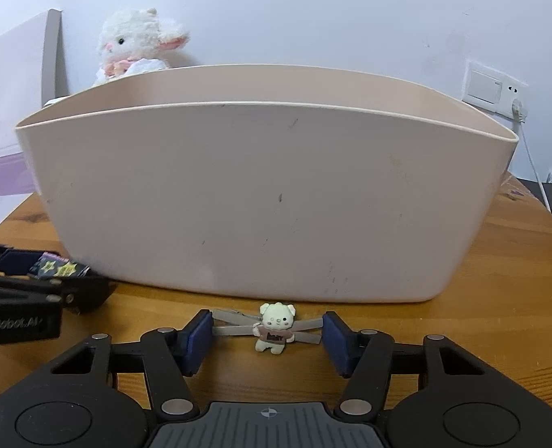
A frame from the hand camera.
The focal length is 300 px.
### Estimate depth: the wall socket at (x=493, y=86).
The depth is 43.4 cm.

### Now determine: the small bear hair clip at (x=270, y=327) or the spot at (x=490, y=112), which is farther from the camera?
The more distant is the spot at (x=490, y=112).

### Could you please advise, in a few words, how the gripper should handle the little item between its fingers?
Gently, with a light squeeze.

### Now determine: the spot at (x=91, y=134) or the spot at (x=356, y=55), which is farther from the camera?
The spot at (x=356, y=55) is more distant.

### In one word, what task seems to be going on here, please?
Grasping

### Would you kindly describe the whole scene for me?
A large pale container stands on a wooden surface, with a small white bear-shaped item in front of it, between the black fingers of a gripper. A white plush toy is visible behind the container, and a wall socket with a cable plugged in is on the right. At the left edge there is part of a black object with a colourful patterned piece.

